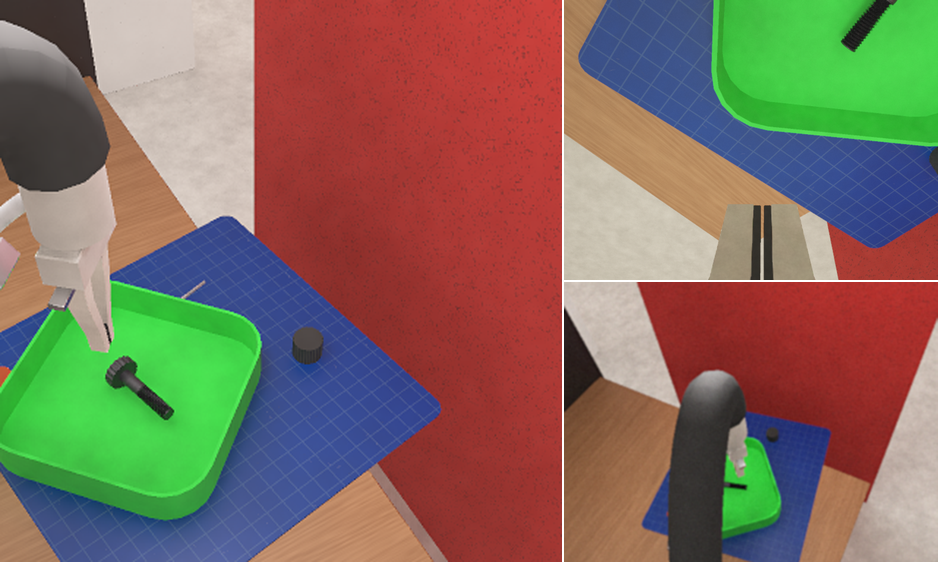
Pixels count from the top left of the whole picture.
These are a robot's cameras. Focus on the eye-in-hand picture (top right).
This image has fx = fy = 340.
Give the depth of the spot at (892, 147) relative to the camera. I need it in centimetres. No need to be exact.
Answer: Looking through the camera, the spot at (892, 147) is about 36 cm away.
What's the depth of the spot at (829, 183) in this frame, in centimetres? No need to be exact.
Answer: The z-distance from the camera to the spot at (829, 183) is 40 cm.
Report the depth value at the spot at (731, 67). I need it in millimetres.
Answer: From where the picture was taken, the spot at (731, 67) is about 315 mm away.
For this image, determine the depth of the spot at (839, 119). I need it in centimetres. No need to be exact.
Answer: In this image, the depth of the spot at (839, 119) is roughly 32 cm.
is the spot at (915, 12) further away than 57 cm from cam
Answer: No.
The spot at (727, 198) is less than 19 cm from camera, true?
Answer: No.
